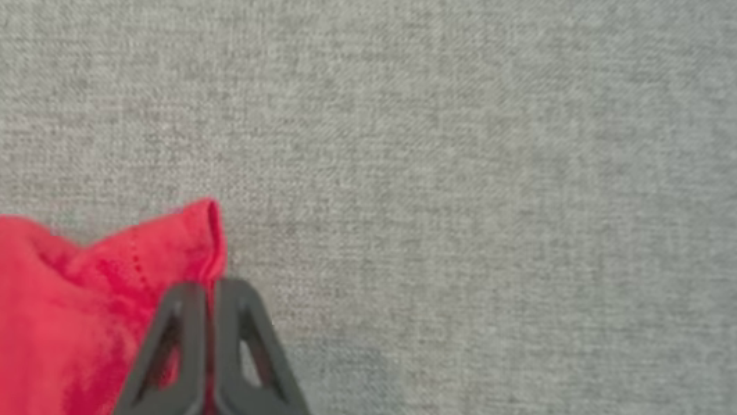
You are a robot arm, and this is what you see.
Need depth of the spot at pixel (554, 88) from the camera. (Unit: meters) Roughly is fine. Depth: 0.15 m.
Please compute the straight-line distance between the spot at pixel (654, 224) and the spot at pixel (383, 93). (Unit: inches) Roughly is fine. Approximately 2 in.
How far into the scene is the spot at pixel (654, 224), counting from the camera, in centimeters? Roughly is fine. Close to 15 cm.
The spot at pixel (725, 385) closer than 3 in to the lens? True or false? false
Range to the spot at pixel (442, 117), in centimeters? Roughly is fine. It's roughly 15 cm from the lens.
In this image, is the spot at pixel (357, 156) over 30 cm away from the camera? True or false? false
